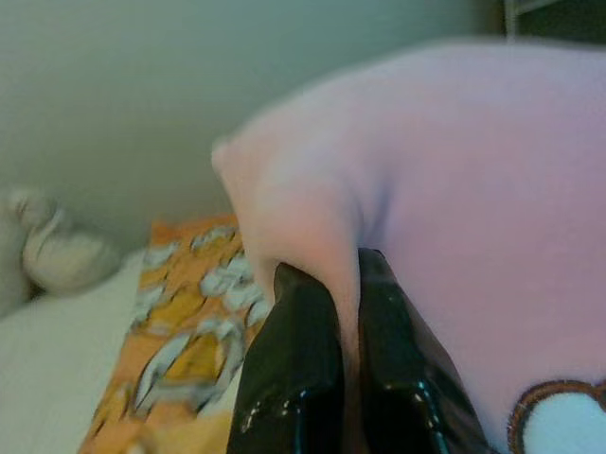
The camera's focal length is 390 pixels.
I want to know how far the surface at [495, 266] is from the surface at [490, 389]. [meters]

~0.033m

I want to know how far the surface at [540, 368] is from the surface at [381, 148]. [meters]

~0.074m

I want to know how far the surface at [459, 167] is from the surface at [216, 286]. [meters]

~0.694m

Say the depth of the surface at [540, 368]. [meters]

~0.084m

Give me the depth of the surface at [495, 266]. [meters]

~0.101m

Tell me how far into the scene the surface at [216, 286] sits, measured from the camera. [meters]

~0.763m

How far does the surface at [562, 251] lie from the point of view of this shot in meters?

~0.102m

